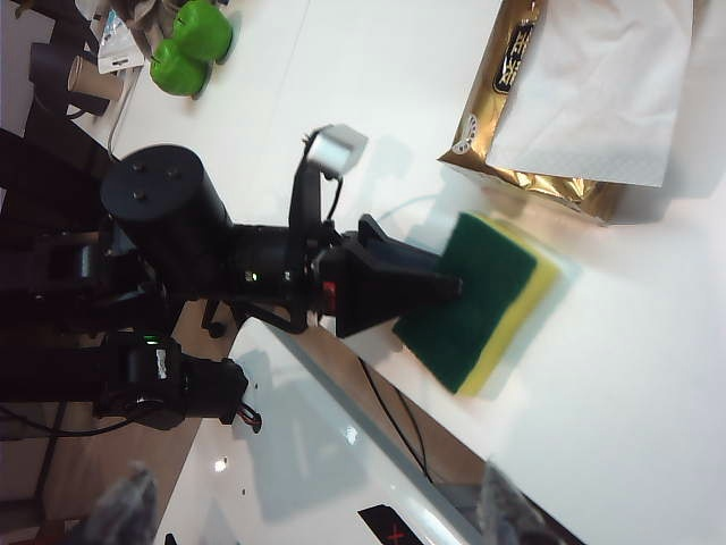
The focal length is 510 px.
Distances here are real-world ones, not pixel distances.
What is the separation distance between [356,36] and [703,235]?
386 mm

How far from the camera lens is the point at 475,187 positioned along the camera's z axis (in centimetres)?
37.6

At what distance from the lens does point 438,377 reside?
0.337 m

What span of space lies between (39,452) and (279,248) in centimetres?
434.6

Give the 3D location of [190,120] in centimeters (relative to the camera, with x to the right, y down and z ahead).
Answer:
(-29.2, -24.4, 84.4)

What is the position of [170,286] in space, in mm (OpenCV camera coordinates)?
(-133, 11, 347)

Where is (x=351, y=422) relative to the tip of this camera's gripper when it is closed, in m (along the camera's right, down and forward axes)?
(-0.007, 0.093, 0.348)

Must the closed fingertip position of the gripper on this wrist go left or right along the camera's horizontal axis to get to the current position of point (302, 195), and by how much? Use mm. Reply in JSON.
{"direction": "left", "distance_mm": 33}

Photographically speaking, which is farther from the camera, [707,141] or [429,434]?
[429,434]

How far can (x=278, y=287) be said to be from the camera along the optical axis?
335 millimetres

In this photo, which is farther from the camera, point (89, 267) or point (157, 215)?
point (89, 267)

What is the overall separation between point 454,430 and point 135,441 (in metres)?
2.709

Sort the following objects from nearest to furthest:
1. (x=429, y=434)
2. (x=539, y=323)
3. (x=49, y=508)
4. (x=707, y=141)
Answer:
1. (x=707, y=141)
2. (x=539, y=323)
3. (x=429, y=434)
4. (x=49, y=508)

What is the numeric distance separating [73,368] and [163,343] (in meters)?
0.076

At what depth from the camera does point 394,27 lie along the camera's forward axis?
1.573 feet

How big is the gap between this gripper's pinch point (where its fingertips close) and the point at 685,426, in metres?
0.230

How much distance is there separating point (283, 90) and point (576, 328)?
0.463 m

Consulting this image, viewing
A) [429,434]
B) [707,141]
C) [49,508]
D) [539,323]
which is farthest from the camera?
[49,508]

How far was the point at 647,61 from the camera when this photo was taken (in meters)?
0.244

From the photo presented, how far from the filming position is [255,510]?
51.3cm

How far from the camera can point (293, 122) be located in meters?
0.590

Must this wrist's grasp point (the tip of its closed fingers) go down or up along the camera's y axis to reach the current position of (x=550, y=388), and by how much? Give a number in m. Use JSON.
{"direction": "down", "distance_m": 0.033}

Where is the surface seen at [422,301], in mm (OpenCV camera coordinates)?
(34, 20, 332)

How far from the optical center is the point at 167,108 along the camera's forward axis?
3.087 ft

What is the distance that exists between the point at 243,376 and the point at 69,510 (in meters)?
3.520

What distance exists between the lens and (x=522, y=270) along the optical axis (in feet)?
0.995

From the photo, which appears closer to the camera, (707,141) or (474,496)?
(707,141)
